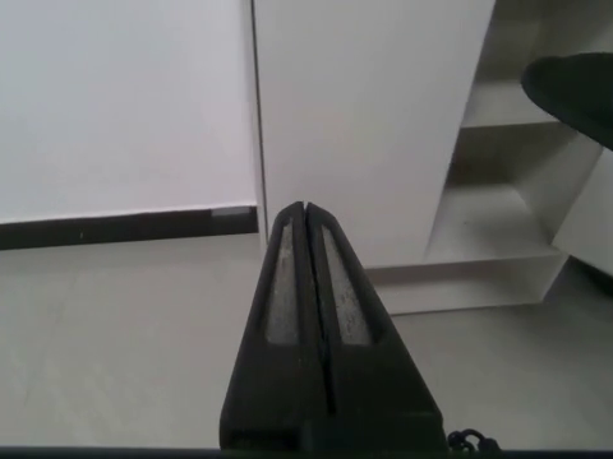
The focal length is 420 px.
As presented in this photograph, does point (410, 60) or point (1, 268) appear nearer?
point (410, 60)

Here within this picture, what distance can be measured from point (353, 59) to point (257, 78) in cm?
8.9

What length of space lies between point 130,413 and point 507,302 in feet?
1.927

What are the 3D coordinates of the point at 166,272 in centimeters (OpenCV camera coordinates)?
(-24.3, 7.4, 69.7)

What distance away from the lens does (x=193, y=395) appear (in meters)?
0.550

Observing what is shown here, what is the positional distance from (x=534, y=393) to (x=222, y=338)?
17.27 inches

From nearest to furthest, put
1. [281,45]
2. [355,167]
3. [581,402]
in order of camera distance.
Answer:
[281,45] → [355,167] → [581,402]

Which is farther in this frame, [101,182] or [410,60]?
[101,182]

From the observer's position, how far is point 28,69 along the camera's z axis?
1.815 ft

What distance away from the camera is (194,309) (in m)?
0.649

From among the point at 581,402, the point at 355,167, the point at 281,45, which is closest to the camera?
the point at 281,45

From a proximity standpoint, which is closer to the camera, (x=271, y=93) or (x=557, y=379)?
(x=271, y=93)

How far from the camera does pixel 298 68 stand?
0.382m

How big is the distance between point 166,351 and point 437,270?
1.417ft

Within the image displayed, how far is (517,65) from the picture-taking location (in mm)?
648

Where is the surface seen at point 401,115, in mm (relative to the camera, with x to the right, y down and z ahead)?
(94, -115, 428)

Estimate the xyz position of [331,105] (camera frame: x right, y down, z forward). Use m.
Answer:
(0.023, -0.121, 0.409)

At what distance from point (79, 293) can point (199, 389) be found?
10.92 inches

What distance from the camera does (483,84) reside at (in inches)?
23.58

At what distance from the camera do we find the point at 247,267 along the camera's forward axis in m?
0.715

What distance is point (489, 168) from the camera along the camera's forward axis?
0.726m

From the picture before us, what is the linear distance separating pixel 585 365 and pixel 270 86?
586mm

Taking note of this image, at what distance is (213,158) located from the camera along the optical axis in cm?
67.9
